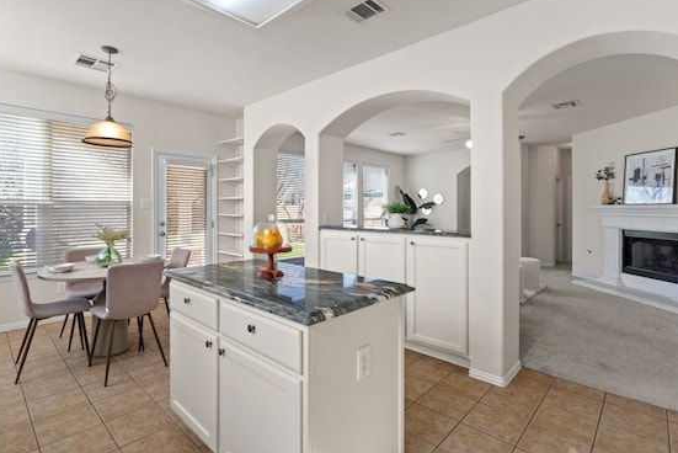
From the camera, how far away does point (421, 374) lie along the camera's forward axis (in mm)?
2847

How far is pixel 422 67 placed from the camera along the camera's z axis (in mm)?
3091

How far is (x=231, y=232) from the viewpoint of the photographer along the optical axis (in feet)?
18.4

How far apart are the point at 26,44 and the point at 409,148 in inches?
266

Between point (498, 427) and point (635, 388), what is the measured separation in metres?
1.23

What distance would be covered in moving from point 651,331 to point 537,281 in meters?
1.70

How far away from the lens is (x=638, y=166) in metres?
5.89

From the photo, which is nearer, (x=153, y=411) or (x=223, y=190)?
(x=153, y=411)

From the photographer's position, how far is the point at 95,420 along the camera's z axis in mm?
2137

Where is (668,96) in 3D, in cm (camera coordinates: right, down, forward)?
(420, -166, 487)

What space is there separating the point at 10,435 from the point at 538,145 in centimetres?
904

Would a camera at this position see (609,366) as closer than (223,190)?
Yes

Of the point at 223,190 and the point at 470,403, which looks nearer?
the point at 470,403

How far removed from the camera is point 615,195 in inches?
249

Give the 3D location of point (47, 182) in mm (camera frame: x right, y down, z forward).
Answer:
(-3271, -490, 3913)

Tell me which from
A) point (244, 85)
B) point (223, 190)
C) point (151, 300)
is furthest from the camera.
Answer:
point (223, 190)

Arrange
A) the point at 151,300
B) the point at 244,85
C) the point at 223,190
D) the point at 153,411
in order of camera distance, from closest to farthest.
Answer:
the point at 153,411
the point at 151,300
the point at 244,85
the point at 223,190

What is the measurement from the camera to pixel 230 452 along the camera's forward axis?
5.39 ft

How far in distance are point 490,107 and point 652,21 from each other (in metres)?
0.91

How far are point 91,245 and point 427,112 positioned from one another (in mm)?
4813

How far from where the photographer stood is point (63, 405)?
2.28 metres

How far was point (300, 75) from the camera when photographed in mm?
3825

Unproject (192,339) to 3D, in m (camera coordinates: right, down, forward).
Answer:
(-0.77, 0.59, 1.88)
